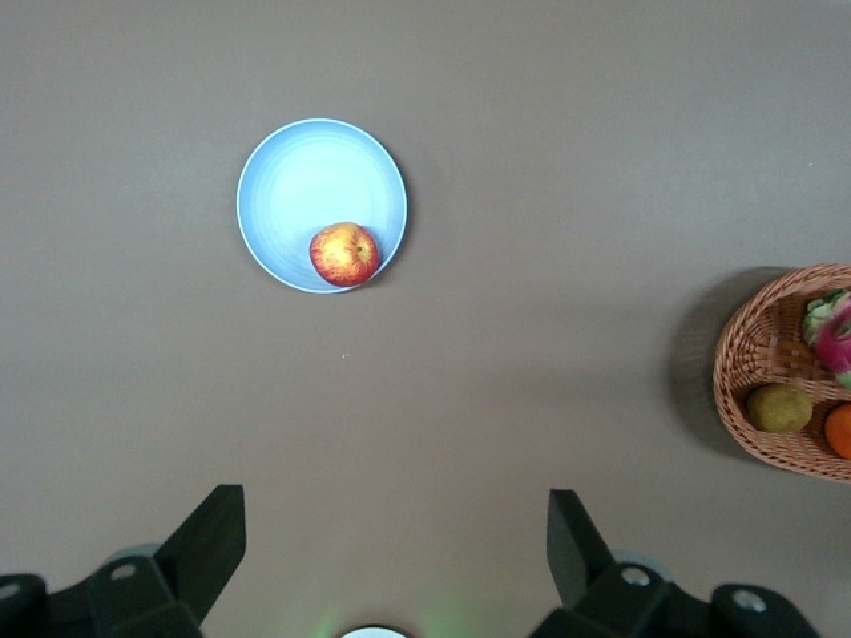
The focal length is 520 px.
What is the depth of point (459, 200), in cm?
61.7
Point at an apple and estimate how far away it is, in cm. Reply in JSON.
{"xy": [343, 254], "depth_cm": 57.1}
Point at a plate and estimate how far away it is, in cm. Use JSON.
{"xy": [298, 186], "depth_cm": 61.2}
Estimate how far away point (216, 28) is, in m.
0.587
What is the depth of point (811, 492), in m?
0.673
